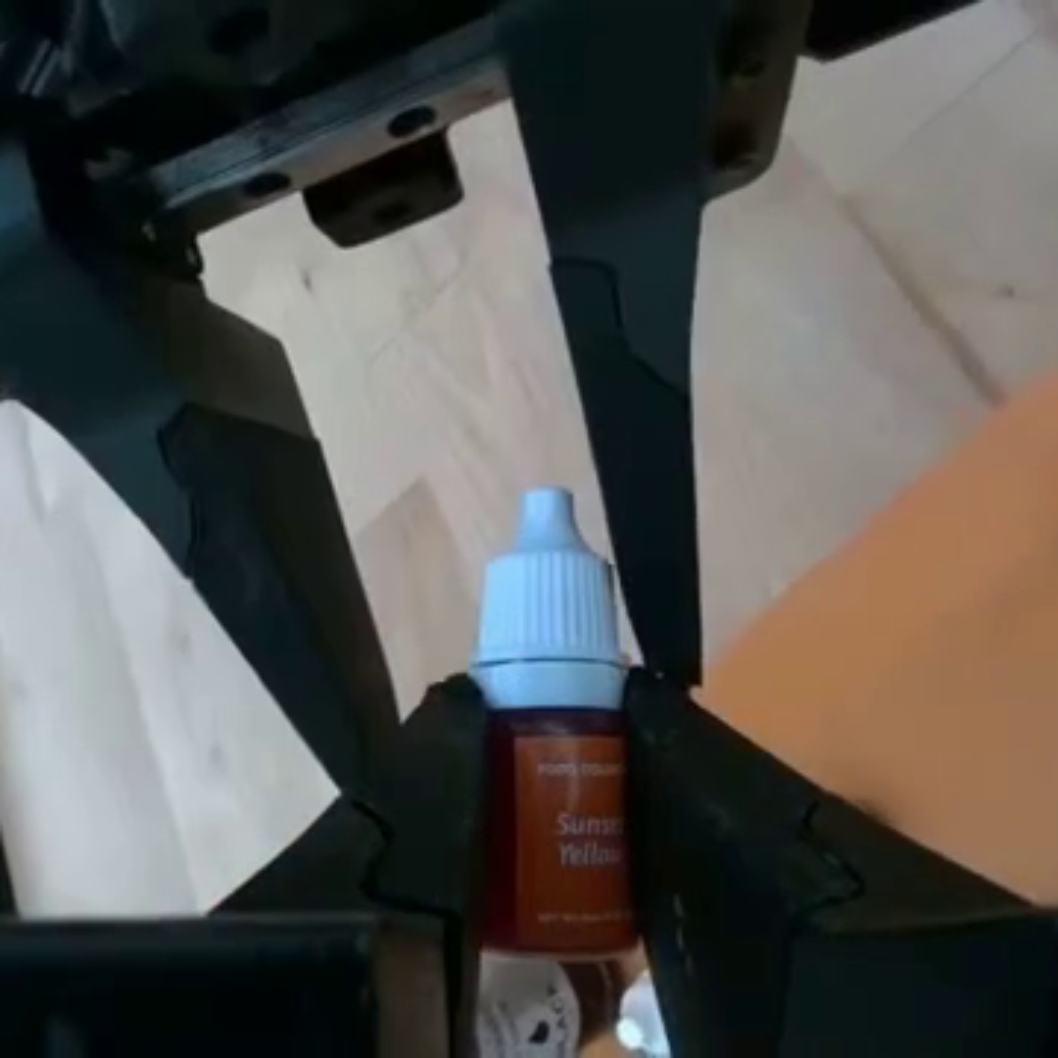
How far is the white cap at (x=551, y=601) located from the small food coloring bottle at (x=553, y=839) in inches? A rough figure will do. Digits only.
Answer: 1
